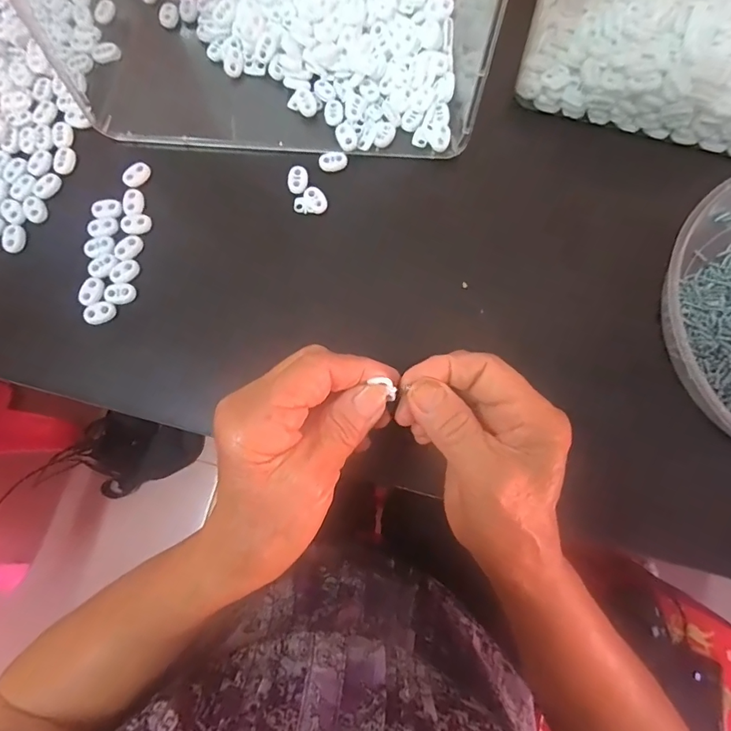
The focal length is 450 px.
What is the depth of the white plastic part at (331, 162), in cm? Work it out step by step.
Opposite edges: (318, 162), (348, 162)
Real span ≈ 2.4 cm
Apparent span = 348 - 318 = 30 px
Distance from the camera = focal length · real span / apparent span = 450 · 2.4 / 30 = 36.0 cm
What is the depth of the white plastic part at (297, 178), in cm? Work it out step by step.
Opposite edges: (297, 165), (297, 194)
Real span ≈ 2.3 cm
Apparent span = 194 - 165 = 29 px
Distance from the camera = focal length · real span / apparent span = 450 · 2.3 / 29 = 35.7 cm
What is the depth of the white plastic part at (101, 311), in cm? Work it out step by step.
Opposite edges: (83, 319), (115, 306)
Real span ≈ 2.6 cm
Apparent span = √((115 - 83)² + (319 - 306)²) = 35 px
Distance from the camera = focal length · real span / apparent span = 450 · 2.6 / 35 = 33.4 cm
